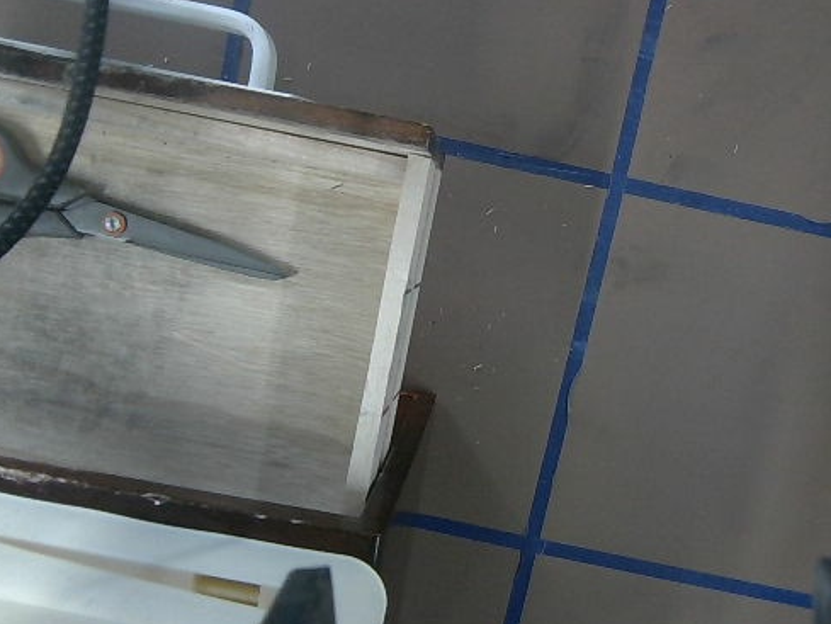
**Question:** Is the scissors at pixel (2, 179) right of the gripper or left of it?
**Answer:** Left

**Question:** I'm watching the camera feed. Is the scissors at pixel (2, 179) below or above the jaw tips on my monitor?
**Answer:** Above

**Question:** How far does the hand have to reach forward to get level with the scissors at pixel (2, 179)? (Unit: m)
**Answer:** Around 0.205 meters

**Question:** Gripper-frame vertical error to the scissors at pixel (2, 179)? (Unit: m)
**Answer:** Up 0.090 meters

